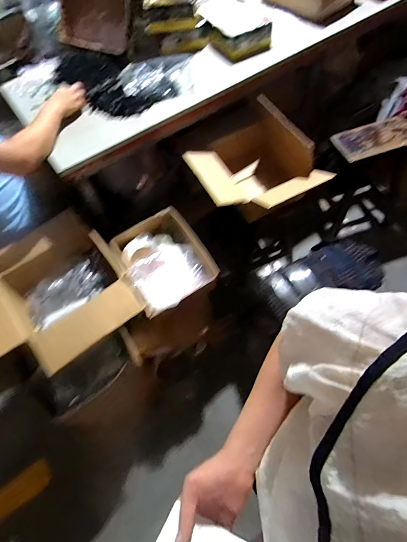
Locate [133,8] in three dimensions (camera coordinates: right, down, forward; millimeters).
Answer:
(-238, -896, 1049)

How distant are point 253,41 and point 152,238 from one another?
0.75 m

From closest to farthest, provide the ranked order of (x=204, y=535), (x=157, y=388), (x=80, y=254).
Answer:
(x=204, y=535) → (x=80, y=254) → (x=157, y=388)

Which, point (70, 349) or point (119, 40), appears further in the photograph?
point (119, 40)

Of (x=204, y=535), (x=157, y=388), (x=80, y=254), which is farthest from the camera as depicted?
(x=157, y=388)

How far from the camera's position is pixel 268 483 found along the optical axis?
0.40 metres

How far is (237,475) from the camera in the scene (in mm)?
415

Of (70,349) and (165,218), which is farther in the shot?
(165,218)

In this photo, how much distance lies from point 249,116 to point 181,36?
0.36m

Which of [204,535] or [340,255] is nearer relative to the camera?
[204,535]

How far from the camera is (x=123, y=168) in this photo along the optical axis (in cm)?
131.3

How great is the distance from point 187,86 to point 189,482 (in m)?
1.04

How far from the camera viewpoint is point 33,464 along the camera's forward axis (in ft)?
4.28

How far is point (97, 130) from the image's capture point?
94.1 centimetres

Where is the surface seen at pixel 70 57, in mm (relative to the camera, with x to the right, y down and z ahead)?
(-467, -747, 1077)

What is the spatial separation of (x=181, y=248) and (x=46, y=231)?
0.43 m

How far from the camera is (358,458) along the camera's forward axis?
203 mm

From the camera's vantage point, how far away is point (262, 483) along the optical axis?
0.41 meters

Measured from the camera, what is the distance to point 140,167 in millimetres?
1331

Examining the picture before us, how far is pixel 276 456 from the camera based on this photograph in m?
0.41

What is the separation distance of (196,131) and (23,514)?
1.66m

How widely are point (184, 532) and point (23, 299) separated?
0.83 m

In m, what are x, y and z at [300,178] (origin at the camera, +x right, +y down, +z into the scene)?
(0.316, -0.301, 1.004)
